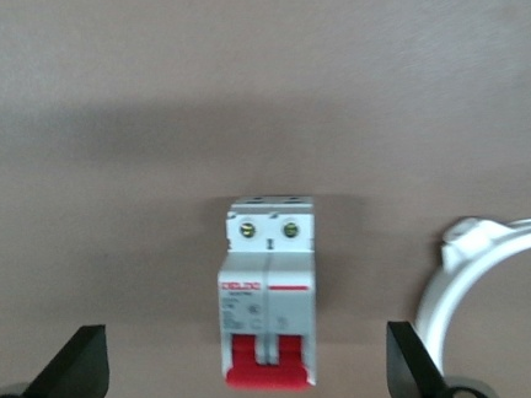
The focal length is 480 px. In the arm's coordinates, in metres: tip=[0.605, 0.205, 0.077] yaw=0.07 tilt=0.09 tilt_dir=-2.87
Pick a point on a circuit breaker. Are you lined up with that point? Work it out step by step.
Circuit breaker: at (267, 310)
Going straight down, the gripper lands at: (252, 312)
Error right in the picture ≈ 0.005 m
Error up in the picture ≈ 0.001 m
Picture right, in the arm's axes = (cos(yaw), sin(yaw)) = (cos(0.07), sin(0.07)) = (0.998, 0.070)
Picture up, in the arm's axes = (-sin(yaw), cos(yaw)) = (-0.070, 0.998)
Move = error right × picture right + error up × picture up = 0.005 × (0.998, 0.070) + 0.001 × (-0.070, 0.998) = (0.005, 0.001) m
Target = tip + move = (0.605, 0.205) + (0.005, 0.001) = (0.610, 0.206) m
Length of the move = √(0.005² + 0.001²) = 0.005 m
Lined up (within 0.02 m)? 0.005 < 0.02, so yes
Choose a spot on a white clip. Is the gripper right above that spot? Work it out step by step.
White clip: at (520, 267)
Going straight down, the gripper lands at: (252, 312)
Error right in the picture ≈ 0.124 m
Error up in the picture ≈ -0.005 m (measured parallel to the ground, though from here the point appears above the landing spot)
Picture right, in the arm's axes = (cos(yaw), sin(yaw)) = (cos(0.07), sin(0.07)) = (0.998, 0.070)
Picture up, in the arm's axes = (-sin(yaw), cos(yaw)) = (-0.070, 0.998)
Move = error right × picture right + error up × picture up = 0.124 × (0.998, 0.070) + (-0.005) × (-0.070, 0.998) = (0.124, 0.004) m
Target = tip + move = (0.605, 0.205) + (0.124, 0.004) = (0.729, 0.209) m
Length of the move = √(0.124² + 0.004²) = 0.124 m
Lined up (within 0.02 m)? 0.124 ≥ 0.02, so no
